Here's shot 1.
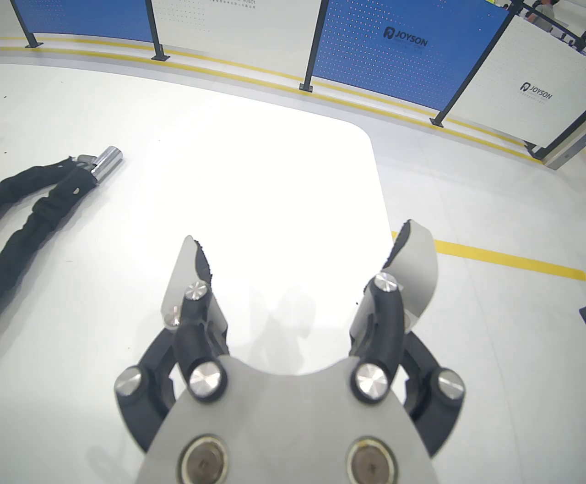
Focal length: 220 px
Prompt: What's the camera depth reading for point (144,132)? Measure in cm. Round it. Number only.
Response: 31

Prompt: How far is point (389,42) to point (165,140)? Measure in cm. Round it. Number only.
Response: 238

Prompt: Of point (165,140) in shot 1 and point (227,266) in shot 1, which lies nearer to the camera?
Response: point (227,266) in shot 1

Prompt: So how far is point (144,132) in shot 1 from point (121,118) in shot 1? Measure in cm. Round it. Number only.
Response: 6

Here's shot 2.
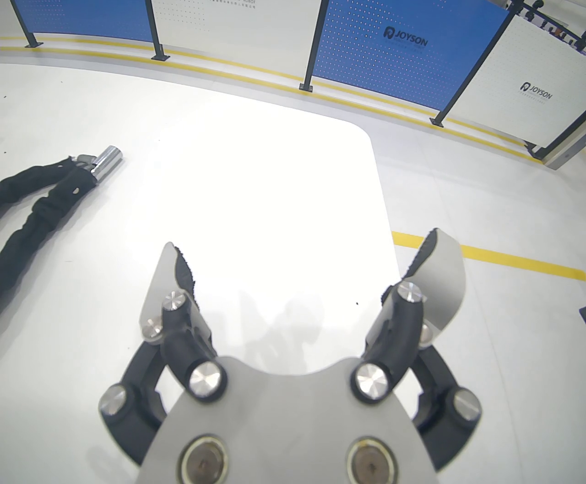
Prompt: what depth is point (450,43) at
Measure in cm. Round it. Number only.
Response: 172

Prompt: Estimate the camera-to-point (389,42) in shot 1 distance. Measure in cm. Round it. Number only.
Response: 181

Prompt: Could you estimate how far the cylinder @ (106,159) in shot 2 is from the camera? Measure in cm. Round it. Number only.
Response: 25

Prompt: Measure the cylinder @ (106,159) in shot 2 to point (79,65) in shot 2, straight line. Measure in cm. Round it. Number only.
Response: 272

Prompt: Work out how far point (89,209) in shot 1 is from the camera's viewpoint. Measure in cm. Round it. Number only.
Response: 23

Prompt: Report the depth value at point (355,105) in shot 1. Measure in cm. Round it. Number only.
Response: 213

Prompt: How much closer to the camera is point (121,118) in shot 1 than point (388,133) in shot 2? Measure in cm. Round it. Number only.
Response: 166

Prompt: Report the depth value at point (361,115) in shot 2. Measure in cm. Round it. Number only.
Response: 206

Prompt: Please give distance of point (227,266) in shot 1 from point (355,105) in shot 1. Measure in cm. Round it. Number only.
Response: 241

